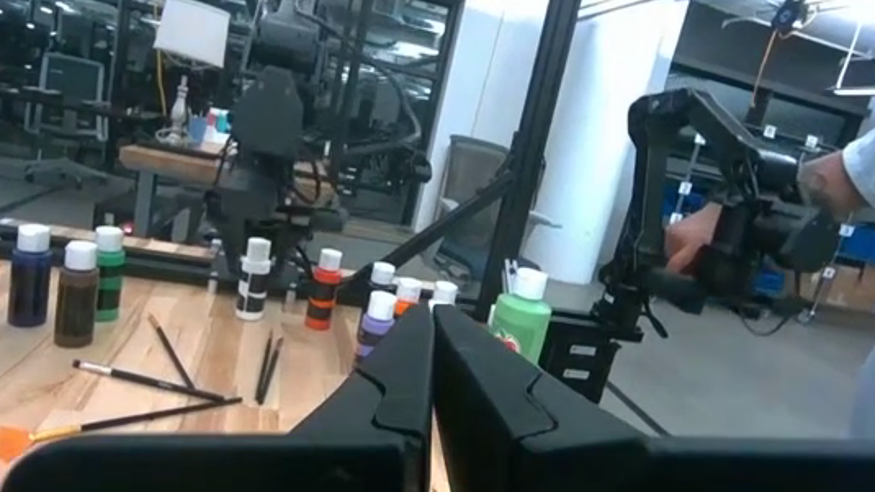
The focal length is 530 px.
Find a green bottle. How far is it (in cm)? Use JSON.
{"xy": [522, 309], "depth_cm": 46.9}
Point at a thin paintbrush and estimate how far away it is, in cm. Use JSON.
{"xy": [107, 371], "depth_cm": 47.5}
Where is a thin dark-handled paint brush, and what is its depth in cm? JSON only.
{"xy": [264, 389], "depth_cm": 50.5}
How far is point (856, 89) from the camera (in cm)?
495.5
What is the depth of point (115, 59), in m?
4.360
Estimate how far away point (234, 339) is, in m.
0.596
